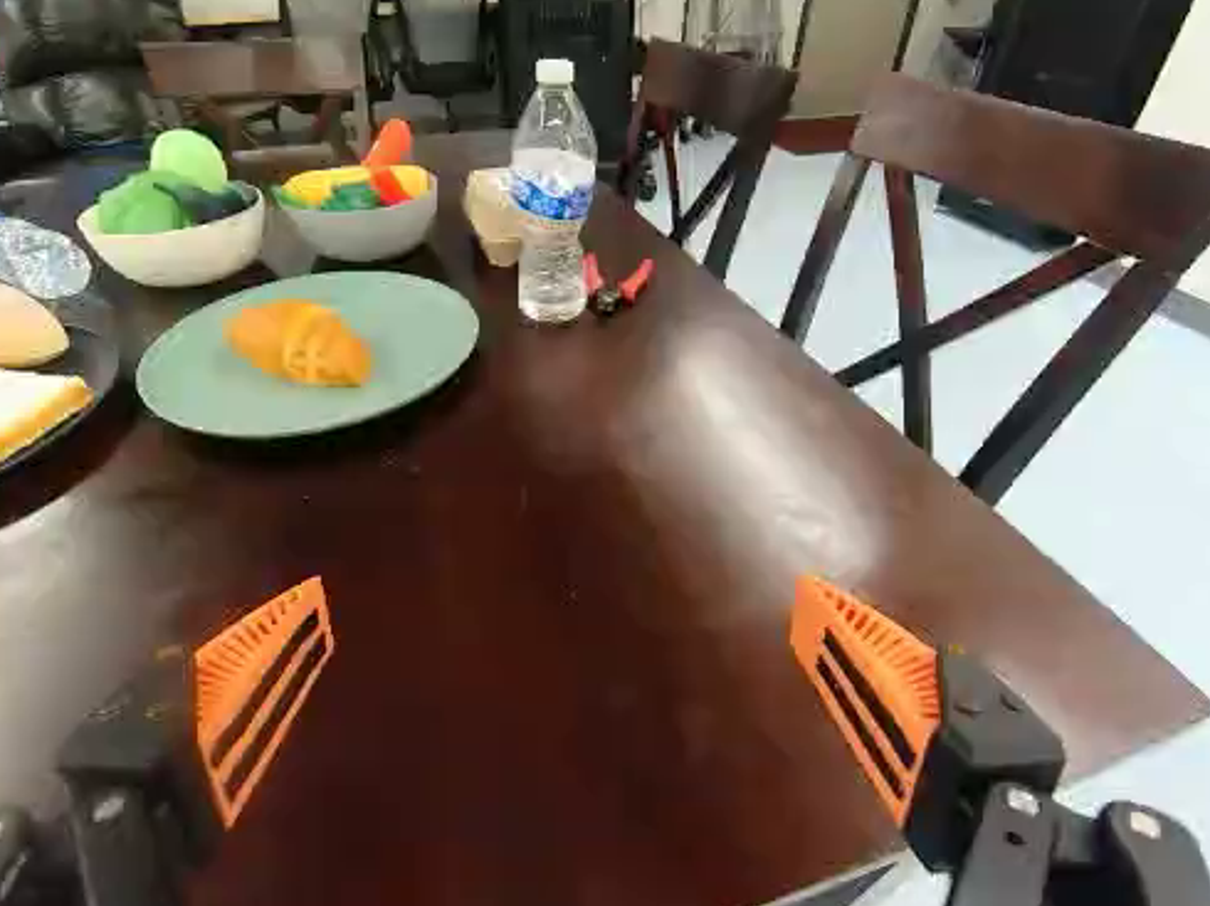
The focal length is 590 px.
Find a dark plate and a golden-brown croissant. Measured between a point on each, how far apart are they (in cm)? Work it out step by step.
Dark plate: at (95, 366), depth ≈ 46.1 cm
Golden-brown croissant: at (300, 341), depth ≈ 42.7 cm
Offset across the image ≈ 18.0 cm
Depth offset = 46.1 − 42.7 = 3.4 cm
Straight-line distance = √(offset across the image² + depth offset²) = √(18.0² + 3.4²) = 18.3 cm
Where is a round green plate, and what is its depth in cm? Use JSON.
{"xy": [188, 388], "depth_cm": 43.4}
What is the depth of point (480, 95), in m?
3.18
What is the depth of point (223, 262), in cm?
57.5
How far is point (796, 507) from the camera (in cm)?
34.4
